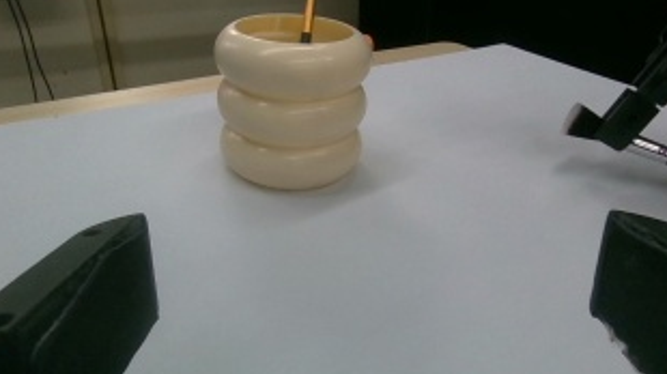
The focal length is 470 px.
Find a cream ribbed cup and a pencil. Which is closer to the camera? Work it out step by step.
Cream ribbed cup: at (291, 97), depth ≈ 28.0 cm
Pencil: at (308, 9), depth ≈ 32.9 cm
Depths: 28.0 < 32.9
Answer: cream ribbed cup
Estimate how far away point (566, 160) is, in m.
0.39
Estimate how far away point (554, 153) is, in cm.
39.7
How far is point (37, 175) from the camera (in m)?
0.32
